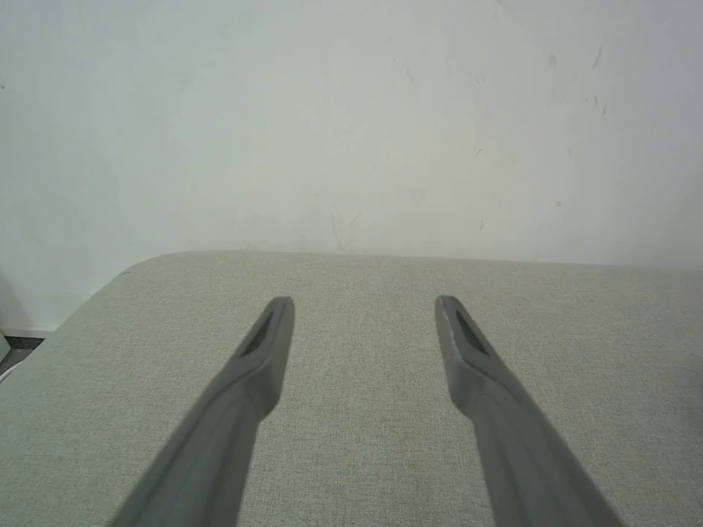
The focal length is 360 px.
In terms of depth, which comes first from the camera: the point at column 263, row 286 or the point at column 258, row 52?
Comparing the point at column 263, row 286 and the point at column 258, row 52, the smaller distance from the camera belongs to the point at column 263, row 286.
Which one is closer up, the point at column 56, row 401 or the pale wall at column 351, row 110?
Between the point at column 56, row 401 and the pale wall at column 351, row 110, the lens is nearest to the point at column 56, row 401.
From where this photo was taken, how far away is the point at column 373, row 371, in inches?
Along the camera's viewing axis, the point at column 373, row 371 is 12.2 inches out.
what is distance of the point at column 61, row 111 to the camera
(Unit: inches)
The distance between the camera and the point at column 61, row 111 comes out to 23.0 inches.
If I drew a straight line from the point at column 61, row 111 to the pale wall at column 351, row 110, how long would it be, in inches?
Measured point to point, the point at column 61, row 111 and the pale wall at column 351, row 110 are 18.3 inches apart.
distance from camera to the point at column 492, row 225, in inches?
From the viewpoint of this photo, the point at column 492, row 225 is 24.5 inches away.
Quick one: depth of the point at column 320, row 247, in inches?
The camera is separated from the point at column 320, row 247 by 26.8 inches.
